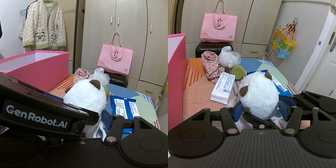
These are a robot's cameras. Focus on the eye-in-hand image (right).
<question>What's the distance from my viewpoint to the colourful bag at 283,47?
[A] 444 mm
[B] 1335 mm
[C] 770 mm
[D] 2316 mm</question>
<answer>[C]</answer>
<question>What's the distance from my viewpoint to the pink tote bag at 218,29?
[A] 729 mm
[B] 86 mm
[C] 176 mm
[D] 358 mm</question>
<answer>[A]</answer>
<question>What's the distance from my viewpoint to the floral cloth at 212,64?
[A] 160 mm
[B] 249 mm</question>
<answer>[B]</answer>
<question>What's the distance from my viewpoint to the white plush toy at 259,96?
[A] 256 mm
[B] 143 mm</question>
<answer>[B]</answer>
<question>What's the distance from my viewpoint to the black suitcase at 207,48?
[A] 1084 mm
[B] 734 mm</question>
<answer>[B]</answer>
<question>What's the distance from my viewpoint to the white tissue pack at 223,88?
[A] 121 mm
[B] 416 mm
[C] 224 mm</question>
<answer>[C]</answer>
